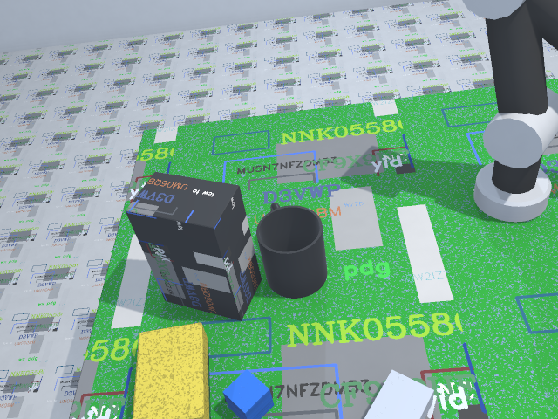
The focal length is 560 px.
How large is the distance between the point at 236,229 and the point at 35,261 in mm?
1577

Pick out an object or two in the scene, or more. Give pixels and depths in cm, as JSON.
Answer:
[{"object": "mug", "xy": [292, 236], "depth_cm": 71.7}, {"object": "block", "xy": [248, 396], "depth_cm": 56.4}, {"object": "box", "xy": [197, 243], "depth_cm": 58.8}]

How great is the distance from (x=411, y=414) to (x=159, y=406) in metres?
0.25

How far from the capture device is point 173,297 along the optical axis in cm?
69.2

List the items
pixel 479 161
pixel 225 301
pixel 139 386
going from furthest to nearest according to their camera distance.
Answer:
1. pixel 479 161
2. pixel 225 301
3. pixel 139 386

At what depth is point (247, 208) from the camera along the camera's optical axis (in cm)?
81.1

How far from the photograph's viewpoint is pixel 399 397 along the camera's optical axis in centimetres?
55.3

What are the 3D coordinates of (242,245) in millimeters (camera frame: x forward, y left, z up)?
(637, 41, -41)

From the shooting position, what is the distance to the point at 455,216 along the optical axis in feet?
2.46

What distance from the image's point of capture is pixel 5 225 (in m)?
2.11

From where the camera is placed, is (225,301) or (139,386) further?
(225,301)

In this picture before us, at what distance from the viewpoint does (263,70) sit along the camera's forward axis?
8.783ft

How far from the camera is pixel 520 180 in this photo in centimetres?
70.0

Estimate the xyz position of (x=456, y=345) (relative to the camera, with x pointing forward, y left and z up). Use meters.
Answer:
(0.615, -0.190, -0.146)

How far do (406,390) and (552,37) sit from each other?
389 millimetres

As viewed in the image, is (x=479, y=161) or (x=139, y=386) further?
(x=479, y=161)

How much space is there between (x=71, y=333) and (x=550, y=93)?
150.4 cm

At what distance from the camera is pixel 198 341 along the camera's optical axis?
0.61 m
